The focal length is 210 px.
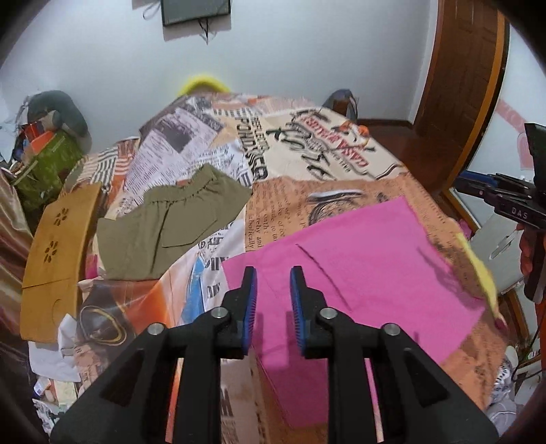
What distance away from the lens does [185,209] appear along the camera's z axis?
39.9cm

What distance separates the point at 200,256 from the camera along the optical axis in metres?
0.301

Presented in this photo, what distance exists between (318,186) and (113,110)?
1.491 metres

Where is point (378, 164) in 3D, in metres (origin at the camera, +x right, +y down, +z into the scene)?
(0.250, -0.133, 0.449)

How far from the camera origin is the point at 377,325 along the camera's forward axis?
0.569 ft

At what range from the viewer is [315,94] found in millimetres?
1429

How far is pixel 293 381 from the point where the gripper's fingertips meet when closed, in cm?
10.6

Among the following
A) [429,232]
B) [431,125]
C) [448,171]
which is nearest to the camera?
[429,232]

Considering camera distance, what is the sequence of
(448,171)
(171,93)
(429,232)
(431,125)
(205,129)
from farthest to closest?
(431,125) > (448,171) > (171,93) > (205,129) > (429,232)

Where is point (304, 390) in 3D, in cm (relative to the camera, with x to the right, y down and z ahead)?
(2.6, 14.6, 13.3)

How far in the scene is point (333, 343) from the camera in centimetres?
6.1

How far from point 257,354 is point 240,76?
4.916 feet

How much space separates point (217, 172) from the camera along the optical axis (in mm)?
434

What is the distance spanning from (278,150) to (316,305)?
400 mm

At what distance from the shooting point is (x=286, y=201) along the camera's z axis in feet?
1.061

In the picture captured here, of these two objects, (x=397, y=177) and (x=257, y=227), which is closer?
(x=257, y=227)

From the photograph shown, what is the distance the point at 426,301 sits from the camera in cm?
20.1

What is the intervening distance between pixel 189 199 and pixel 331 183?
287 mm

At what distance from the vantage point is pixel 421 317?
0.588 ft

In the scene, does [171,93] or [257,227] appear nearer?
[257,227]

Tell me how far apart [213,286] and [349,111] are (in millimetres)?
1575

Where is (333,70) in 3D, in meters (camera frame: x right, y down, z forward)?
(0.462, -1.168, 1.290)

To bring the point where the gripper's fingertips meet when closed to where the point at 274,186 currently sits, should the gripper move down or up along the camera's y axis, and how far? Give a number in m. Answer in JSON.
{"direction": "up", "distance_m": 0.091}

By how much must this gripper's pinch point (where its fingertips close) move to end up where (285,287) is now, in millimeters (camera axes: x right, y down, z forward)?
(12, 35, 78)

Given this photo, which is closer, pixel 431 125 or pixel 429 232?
pixel 429 232

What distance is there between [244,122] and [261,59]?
0.964 metres

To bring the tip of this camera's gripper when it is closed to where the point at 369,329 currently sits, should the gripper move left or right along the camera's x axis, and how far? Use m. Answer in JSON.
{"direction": "right", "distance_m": 0.038}
